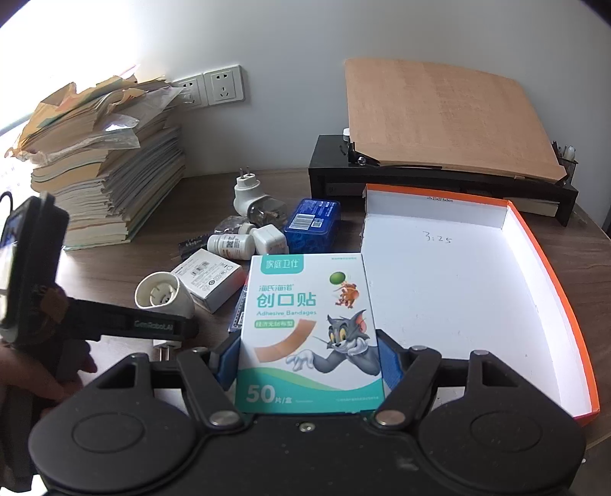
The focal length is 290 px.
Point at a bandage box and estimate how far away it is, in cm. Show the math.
Position in the image: (308, 348)
Edge pixels: (241, 334), (375, 332)
Size in pixels = sqrt((375 - 241)^2 + (334 - 332)^2) = 134 px
Actual size ≈ 6.2 cm
Depth = focal length * actual size / size in pixels = 290 * 6.2 / 134 = 13.4 cm
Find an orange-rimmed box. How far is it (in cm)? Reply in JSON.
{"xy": [461, 277], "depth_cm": 30.2}
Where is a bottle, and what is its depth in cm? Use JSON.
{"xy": [238, 247], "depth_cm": 34.7}
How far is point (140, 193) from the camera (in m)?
0.452
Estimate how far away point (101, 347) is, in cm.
26.6
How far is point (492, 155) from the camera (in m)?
0.343
